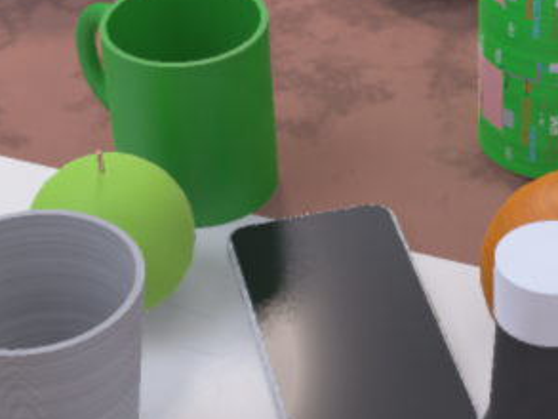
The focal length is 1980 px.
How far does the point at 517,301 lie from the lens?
496 mm

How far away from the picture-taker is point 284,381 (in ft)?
2.64

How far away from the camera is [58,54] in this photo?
103.3 cm

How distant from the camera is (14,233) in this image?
75.4 centimetres

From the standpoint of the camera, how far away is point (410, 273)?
85.7 cm

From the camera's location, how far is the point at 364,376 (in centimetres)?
80.4
